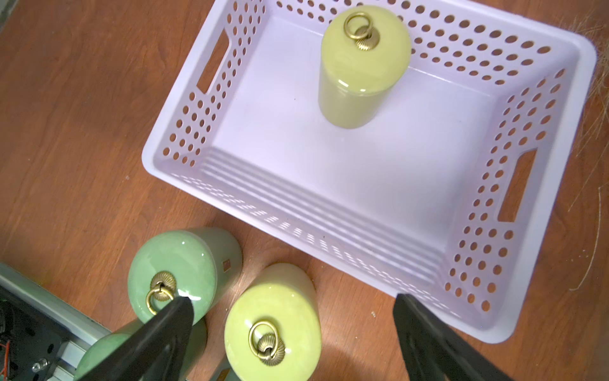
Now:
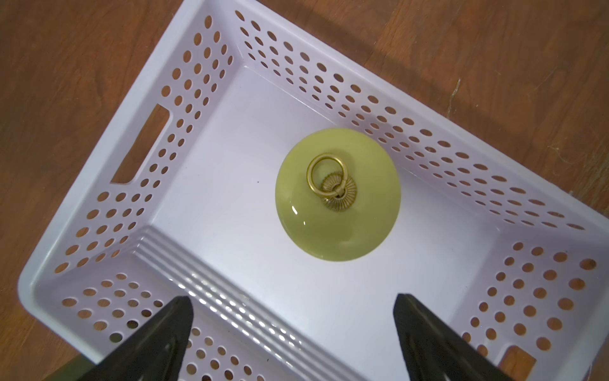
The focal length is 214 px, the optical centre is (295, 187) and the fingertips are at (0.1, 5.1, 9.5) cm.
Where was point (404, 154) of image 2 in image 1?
[419, 53]
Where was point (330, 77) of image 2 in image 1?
out of view
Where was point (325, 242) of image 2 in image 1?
[360, 76]
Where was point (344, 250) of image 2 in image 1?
[372, 80]
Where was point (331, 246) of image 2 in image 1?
[364, 79]
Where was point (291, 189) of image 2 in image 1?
[332, 44]
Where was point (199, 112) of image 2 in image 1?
[245, 49]
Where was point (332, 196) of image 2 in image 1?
[362, 38]
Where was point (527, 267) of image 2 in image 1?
[520, 105]
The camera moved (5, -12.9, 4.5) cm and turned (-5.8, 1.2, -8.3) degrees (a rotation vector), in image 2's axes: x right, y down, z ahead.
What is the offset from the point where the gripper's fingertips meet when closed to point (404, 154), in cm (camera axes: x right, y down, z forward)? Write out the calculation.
In image 1: (419, 53)
Lens distortion: small, but non-square pixels can throw off triangulation
Depth ≈ 19.6 cm
Right of the camera ≈ 10.0 cm
Down from the camera ≈ -2.8 cm
Offset = (right, down, depth) - fingertips = (10.0, -2.8, 19.6) - (0.1, 5.1, 9.5) = (9.9, -7.9, 10.1) cm
Between the fingers? no
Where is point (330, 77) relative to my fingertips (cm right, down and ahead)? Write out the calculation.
In image 1: out of view, so can't triangulate
Depth ≈ 16.4 cm
Right of the camera ≈ 2.7 cm
Down from the camera ≈ -7.9 cm
Offset = (right, down, depth) - fingertips = (2.7, -7.9, 16.4) - (0.1, 5.1, 9.5) = (2.6, -13.0, 6.9) cm
Between the fingers? no
